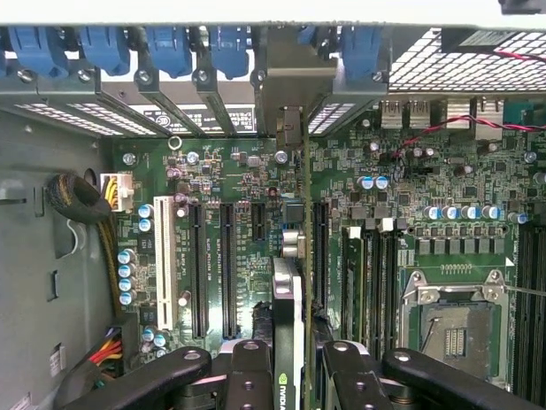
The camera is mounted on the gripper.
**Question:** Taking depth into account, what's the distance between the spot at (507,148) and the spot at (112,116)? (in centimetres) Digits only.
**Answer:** 24.6

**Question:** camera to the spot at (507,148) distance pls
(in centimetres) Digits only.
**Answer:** 23.7

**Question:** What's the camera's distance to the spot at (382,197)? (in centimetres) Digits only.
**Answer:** 23.5

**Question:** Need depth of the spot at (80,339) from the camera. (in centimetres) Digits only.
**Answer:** 19.7

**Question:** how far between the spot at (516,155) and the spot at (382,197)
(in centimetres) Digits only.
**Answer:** 9.7

